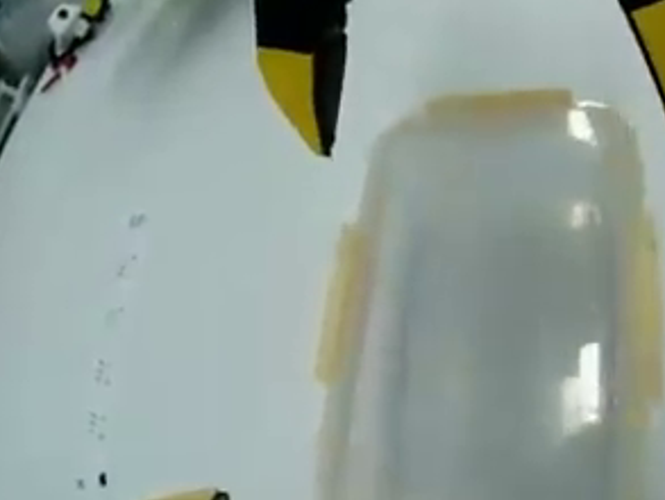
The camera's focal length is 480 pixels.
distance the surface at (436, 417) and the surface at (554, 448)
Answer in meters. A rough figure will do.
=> 0.06
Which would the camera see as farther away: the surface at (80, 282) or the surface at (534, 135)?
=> surface at (80, 282)
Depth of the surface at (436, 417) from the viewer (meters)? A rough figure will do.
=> 0.21
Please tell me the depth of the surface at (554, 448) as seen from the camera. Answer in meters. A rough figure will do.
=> 0.18
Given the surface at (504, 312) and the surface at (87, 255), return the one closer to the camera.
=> surface at (504, 312)
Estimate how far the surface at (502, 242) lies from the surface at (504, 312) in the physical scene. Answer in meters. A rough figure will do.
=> 0.04
